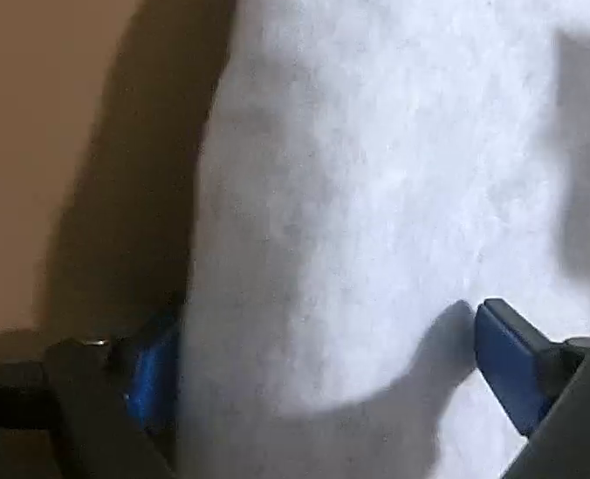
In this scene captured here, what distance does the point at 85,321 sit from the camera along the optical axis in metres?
0.148

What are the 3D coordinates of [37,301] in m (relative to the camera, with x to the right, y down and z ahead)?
(-0.059, 0.015, 0.143)

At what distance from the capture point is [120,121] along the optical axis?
0.549 ft

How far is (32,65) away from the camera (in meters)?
0.159

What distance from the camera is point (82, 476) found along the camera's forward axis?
0.073 metres

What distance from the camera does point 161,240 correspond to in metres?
0.163

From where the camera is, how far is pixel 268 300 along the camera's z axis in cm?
13.1

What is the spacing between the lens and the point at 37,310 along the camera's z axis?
0.468ft

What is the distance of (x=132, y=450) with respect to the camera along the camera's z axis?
7.5 cm

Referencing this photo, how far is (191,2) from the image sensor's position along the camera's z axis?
0.190 metres
